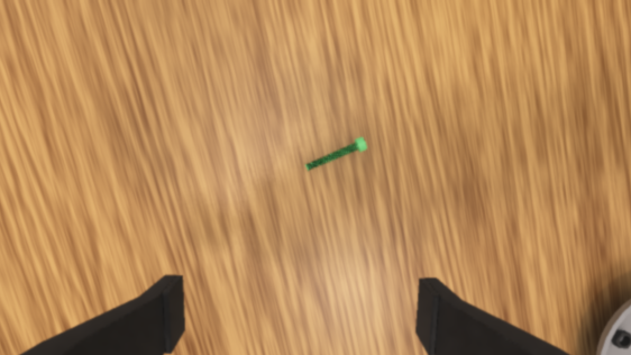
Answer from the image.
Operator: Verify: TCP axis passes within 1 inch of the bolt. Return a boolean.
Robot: False
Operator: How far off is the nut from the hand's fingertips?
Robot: Around 8.7 inches
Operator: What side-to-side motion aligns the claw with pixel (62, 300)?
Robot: 5.6 inches to the left
